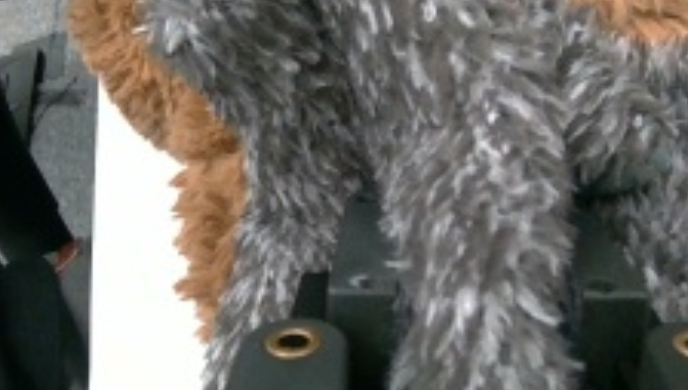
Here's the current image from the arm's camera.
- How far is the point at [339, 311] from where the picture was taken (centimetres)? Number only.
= 7.6
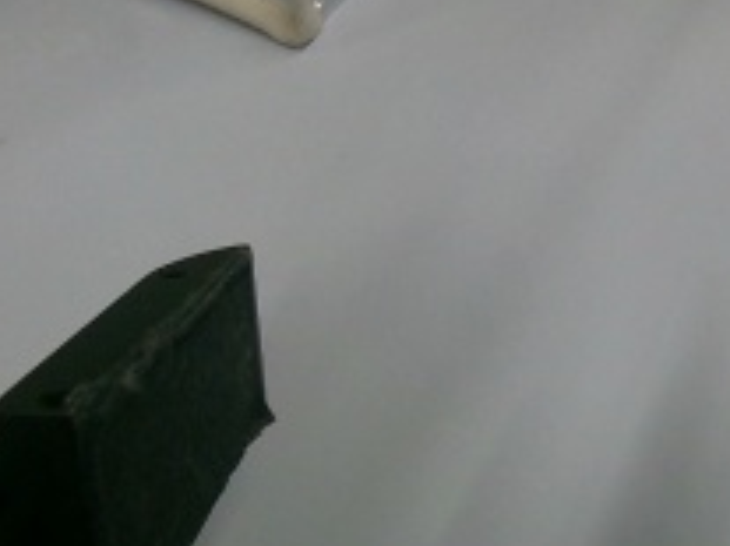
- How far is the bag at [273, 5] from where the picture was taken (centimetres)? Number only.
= 21.7
